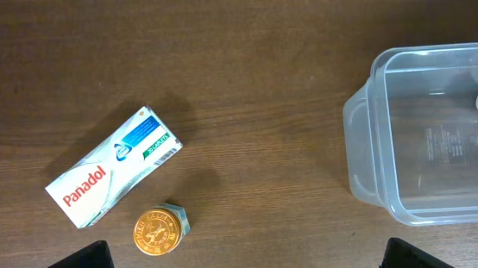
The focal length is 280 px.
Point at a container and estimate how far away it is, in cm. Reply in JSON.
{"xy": [436, 153], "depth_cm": 30.5}
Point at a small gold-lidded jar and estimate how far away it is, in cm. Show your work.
Pixel: (161, 227)
Edges: (150, 210), (173, 249)
Apparent size = √((173 − 150)² + (249 − 210)²) = 45 px
Actual size ≈ 3.8 cm
Depth = focal length × actual size / apparent size = 280 × 3.8 / 45 = 23.6 cm
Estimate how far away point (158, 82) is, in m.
0.301
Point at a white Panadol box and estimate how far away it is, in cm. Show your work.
Pixel: (92, 185)
Edges: (64, 210), (165, 126)
Apparent size = √((165 − 64)² + (210 − 126)²) = 131 px
Actual size ≈ 12.0 cm
Depth = focal length × actual size / apparent size = 280 × 12.0 / 131 = 25.6 cm
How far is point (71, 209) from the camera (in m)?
0.254
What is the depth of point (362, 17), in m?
0.318
